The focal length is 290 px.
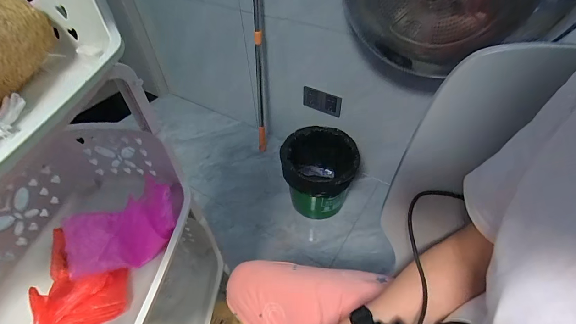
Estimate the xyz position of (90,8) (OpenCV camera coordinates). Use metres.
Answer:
(-0.215, -0.167, 0.315)

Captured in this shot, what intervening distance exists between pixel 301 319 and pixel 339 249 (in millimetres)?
632

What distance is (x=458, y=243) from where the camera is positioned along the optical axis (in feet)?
1.148

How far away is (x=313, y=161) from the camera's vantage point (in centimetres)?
115.0

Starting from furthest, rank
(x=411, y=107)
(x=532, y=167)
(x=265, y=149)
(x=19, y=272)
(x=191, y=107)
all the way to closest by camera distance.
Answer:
(x=191, y=107) → (x=265, y=149) → (x=411, y=107) → (x=19, y=272) → (x=532, y=167)

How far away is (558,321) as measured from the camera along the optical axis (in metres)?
0.187

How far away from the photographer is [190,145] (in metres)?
1.462

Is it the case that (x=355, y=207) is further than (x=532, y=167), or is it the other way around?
(x=355, y=207)

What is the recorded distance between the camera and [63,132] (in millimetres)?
490

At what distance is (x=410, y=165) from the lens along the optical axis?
0.386m

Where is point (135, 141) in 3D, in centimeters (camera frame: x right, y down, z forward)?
(-26.6, -3.5, 50.4)

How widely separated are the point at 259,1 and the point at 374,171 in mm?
801

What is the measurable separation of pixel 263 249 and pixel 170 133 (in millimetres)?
835

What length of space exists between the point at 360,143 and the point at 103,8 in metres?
0.934

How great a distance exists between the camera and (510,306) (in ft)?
0.691

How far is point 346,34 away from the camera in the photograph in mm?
1124

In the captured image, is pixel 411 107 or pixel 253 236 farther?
pixel 253 236

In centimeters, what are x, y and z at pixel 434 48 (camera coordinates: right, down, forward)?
(33.9, -26.1, 67.1)

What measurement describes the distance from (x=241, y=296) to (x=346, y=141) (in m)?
0.725

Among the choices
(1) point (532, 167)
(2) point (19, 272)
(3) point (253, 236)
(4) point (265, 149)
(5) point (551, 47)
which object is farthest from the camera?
(4) point (265, 149)

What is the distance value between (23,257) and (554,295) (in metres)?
0.667

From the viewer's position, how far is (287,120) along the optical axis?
63.88 inches

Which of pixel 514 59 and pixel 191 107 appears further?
pixel 191 107
